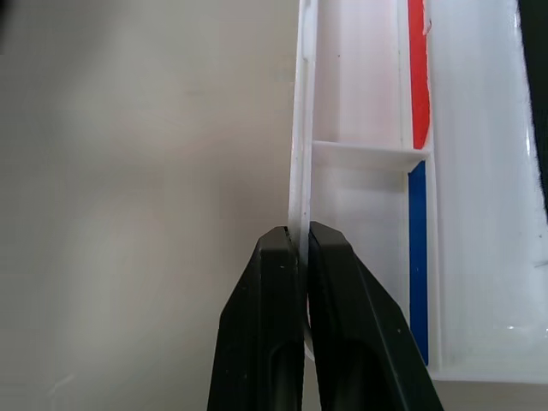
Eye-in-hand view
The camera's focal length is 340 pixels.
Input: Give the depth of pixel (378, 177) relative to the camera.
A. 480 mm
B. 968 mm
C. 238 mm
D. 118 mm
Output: D.
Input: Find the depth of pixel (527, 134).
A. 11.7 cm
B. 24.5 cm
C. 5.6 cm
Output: A.
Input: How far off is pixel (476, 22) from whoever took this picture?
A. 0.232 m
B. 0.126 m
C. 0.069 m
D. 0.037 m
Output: B.
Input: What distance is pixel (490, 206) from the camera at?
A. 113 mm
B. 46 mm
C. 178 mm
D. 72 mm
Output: A.
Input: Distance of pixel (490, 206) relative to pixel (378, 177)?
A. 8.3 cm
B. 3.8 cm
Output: B.
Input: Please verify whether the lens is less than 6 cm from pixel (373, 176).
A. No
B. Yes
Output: A.
